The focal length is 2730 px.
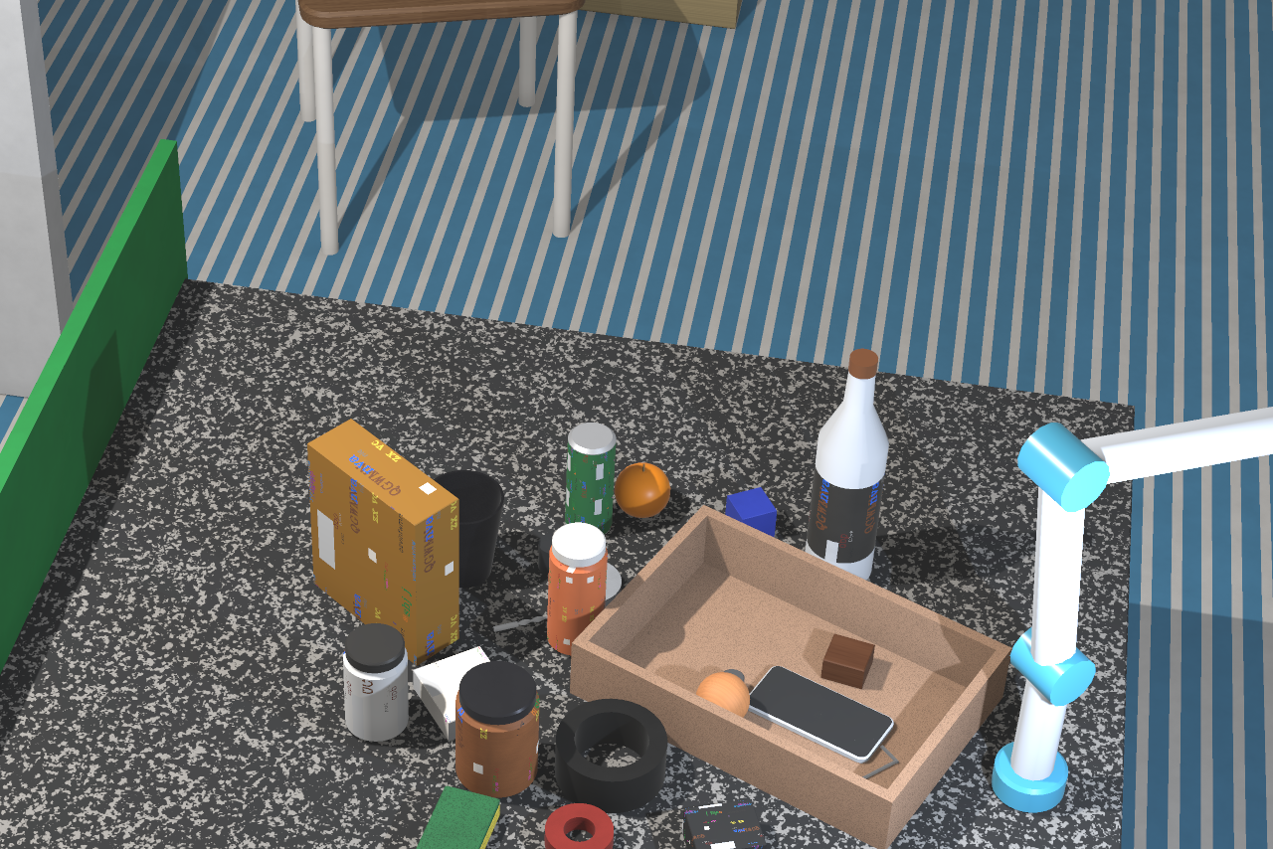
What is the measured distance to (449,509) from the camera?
279.7cm

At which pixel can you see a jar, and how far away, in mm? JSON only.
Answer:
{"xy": [376, 682], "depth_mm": 2754}

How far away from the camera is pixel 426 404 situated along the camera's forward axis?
126.98 inches

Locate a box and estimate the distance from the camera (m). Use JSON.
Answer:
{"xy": [384, 539], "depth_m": 2.827}

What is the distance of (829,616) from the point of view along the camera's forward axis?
116.87 inches

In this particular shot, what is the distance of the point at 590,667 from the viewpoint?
2839 millimetres

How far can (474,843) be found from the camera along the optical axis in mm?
2690

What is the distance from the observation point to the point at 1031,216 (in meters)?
4.584

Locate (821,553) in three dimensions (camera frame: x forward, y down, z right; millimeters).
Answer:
(2993, 141, 203)

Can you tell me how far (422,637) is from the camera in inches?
113.42

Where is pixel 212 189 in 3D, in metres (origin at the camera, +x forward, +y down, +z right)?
(4.542, -0.391, -0.705)

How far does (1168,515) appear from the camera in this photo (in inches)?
158.81

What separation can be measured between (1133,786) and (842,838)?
99.0cm

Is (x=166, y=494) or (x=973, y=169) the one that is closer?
(x=166, y=494)

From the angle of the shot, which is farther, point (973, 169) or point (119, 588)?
point (973, 169)

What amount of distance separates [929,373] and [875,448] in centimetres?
138.0

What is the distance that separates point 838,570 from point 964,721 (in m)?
0.230

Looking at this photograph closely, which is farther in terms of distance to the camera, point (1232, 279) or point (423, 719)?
point (1232, 279)

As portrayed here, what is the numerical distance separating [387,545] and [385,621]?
0.117m
